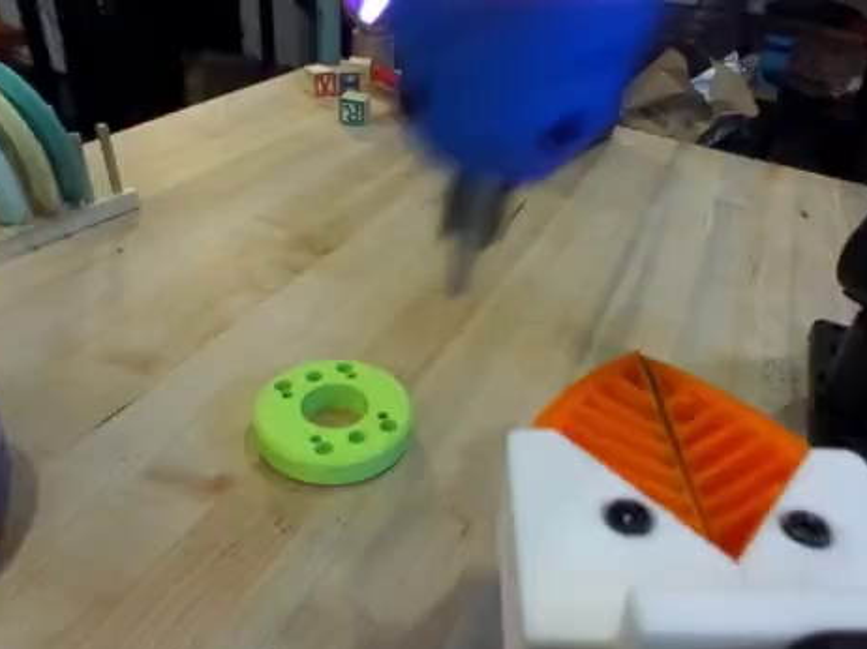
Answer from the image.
whats closer to the camera the white holder near <2, 241> or the lime-green disc near <331, 406>
the lime-green disc
What's the actual width across the lime-green disc near <331, 406>?
0.085 meters
